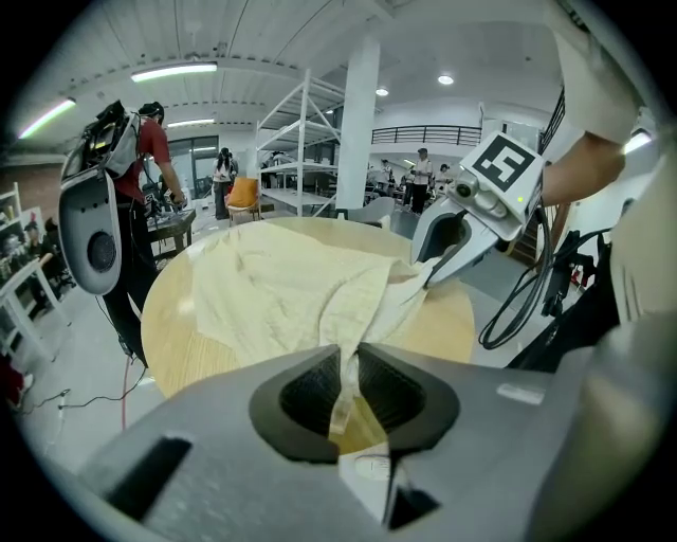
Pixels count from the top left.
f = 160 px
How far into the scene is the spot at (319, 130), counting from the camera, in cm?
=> Approximately 149.7 cm.
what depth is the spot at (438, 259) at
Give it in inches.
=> 7.1 in, roughly.
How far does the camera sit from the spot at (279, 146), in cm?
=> Its depth is about 223.4 cm.
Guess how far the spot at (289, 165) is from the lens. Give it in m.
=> 1.557 m or so.
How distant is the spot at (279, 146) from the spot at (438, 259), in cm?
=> About 313.9 cm apart.
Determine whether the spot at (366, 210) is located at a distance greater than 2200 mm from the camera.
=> no
